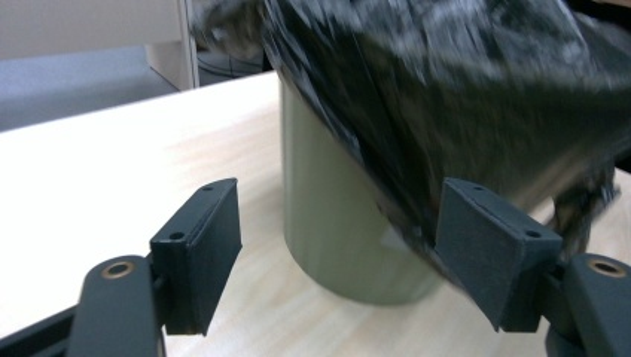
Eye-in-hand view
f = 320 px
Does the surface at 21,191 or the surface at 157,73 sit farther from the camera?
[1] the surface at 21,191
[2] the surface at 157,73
2
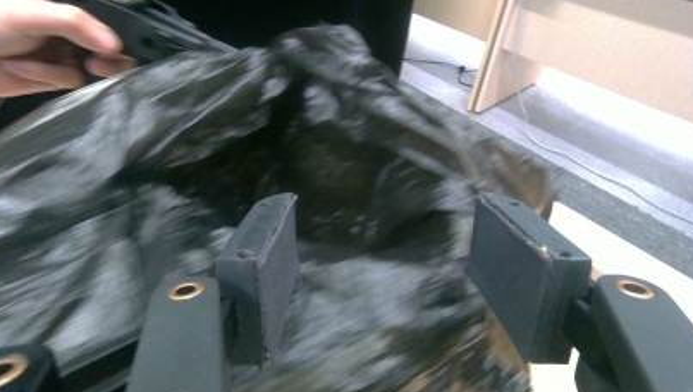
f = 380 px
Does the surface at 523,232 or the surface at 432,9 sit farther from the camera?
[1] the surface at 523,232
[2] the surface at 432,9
2
